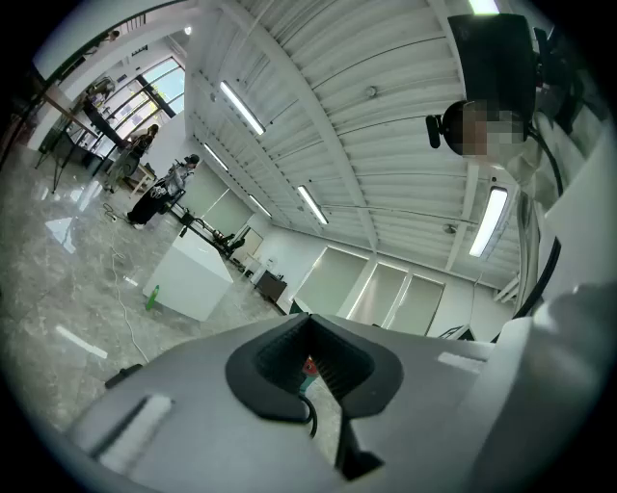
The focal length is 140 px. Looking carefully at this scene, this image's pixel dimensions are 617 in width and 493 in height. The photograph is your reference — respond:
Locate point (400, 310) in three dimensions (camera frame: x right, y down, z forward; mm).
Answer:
(1984, 1425, 2622)

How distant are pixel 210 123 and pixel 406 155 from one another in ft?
16.433

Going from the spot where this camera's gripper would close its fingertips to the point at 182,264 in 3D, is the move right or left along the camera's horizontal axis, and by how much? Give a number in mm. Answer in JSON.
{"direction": "left", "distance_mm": 1107}

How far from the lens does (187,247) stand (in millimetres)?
1220

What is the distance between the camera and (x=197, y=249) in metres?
1.435

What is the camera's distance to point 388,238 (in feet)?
9.989

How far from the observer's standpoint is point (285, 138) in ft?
7.747

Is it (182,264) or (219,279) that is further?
(219,279)

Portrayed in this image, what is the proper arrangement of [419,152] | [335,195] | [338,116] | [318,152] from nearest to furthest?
[419,152] < [338,116] < [318,152] < [335,195]

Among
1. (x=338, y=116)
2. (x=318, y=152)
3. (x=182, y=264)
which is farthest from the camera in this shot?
(x=318, y=152)

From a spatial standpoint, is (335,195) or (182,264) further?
(335,195)

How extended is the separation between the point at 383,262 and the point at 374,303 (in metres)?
1.047

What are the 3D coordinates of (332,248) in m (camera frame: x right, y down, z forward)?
(0.785, 0.163, 4.522)

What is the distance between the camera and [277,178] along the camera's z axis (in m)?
3.479

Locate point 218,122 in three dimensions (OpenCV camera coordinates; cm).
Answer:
(-238.2, -326.1, 285.8)

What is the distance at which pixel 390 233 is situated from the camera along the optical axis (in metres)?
2.846

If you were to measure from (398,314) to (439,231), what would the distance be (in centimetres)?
184.7

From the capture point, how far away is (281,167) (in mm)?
3223

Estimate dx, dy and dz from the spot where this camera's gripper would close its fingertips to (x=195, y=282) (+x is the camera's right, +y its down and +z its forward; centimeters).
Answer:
(-106.7, 31.6, 104.5)

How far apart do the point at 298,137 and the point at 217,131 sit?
3.106 meters

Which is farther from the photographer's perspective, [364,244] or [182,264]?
[364,244]

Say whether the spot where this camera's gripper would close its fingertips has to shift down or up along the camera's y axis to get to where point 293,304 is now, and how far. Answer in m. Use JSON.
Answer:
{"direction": "down", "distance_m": 1.335}

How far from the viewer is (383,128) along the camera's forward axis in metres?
1.337

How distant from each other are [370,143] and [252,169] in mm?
3795

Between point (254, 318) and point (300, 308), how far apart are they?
3.146 ft

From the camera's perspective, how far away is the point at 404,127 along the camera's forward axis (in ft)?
3.832

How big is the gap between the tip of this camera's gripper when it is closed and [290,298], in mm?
4368
